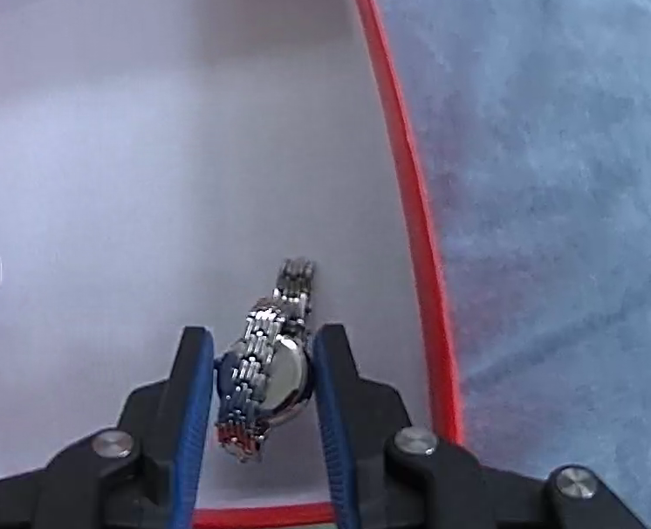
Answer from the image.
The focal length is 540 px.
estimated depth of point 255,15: 18.6 cm
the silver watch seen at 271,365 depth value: 11.6 cm
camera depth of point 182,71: 17.9 cm
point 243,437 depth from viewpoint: 11.4 cm
